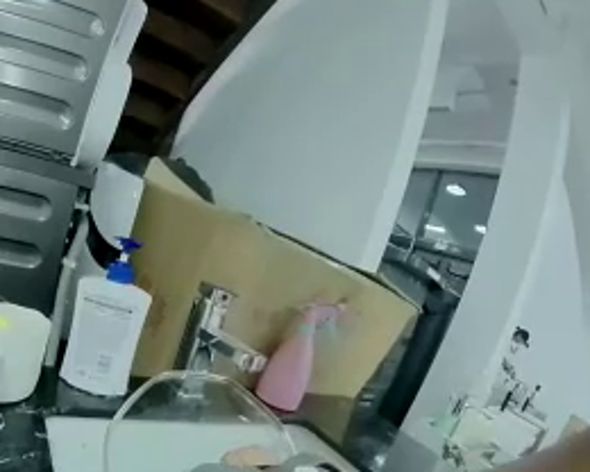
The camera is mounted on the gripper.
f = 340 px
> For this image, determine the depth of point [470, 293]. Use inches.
66.5 inches
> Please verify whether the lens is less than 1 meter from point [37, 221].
yes
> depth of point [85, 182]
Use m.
0.599 meters
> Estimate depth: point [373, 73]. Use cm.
132.3 centimeters
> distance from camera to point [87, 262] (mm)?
1193 millimeters
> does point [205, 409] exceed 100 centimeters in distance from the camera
no
